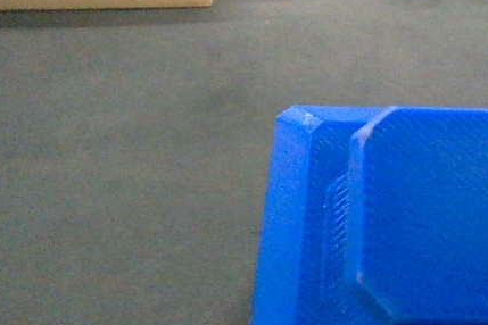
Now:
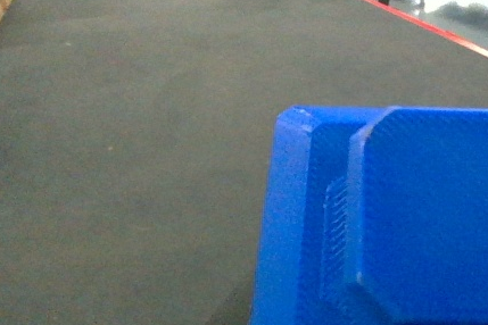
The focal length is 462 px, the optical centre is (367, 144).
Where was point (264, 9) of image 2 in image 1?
[427, 6]
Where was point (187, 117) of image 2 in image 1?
[375, 91]
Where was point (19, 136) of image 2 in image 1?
[247, 91]
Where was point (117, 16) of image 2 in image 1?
[301, 2]
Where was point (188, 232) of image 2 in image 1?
hidden
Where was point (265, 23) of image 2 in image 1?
[430, 18]
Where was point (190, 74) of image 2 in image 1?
[371, 56]
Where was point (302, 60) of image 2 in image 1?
[469, 54]
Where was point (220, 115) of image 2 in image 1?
[403, 93]
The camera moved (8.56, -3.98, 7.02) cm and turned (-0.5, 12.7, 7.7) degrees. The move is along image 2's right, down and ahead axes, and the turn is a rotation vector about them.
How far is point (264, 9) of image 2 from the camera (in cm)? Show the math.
In image 1: (427, 6)
Lens distortion: small
With the camera's turn undone = (427, 6) rotated by (0.5, -12.7, -7.7) degrees = (305, 2)
Shift in x = 305 − 264 = 41 px
Pixels from centre = 305 − 367 = -62 px
Depth = (focal length × move right − pixels from centre × move ahead) / shift = (462 × 8.56 − (-62) × 7.02) / 41 = (3954.72 − (-435.24)) / 41 = 4389.96 / 41 = 107.1 cm
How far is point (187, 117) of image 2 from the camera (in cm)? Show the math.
In image 1: (375, 91)
Lens distortion: small
With the camera's turn undone = (375, 91) rotated by (0.5, -12.7, -7.7) degrees = (264, 92)
Shift in x = 264 − 187 = 77 px
Pixels from centre = 264 − 367 = -103 px
Depth = (focal length × move right − pixels from centre × move ahead) / shift = (462 × 8.56 − (-103) × 7.02) / 77 = (3954.72 − (-723.06)) / 77 = 4677.78 / 77 = 60.8 cm
